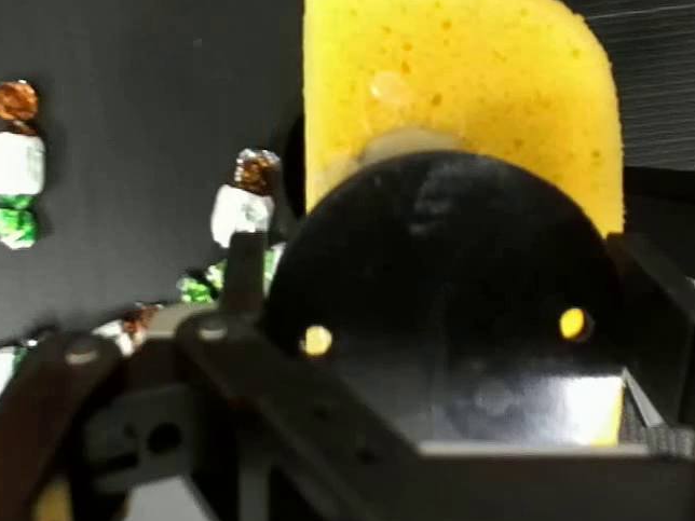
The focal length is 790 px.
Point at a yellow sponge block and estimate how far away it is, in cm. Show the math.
Location: (454, 63)
Endpoints: (304, 97), (616, 101)
Size in the image = √((616 − 304)² + (101 − 97)²) = 312 px
Physical size ≈ 6.7 cm
Distance from the camera = focal length × physical size / size in the image = 790 × 6.7 / 312 = 17.0 cm
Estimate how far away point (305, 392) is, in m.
0.097
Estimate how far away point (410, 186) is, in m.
0.144
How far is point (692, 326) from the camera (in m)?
0.127
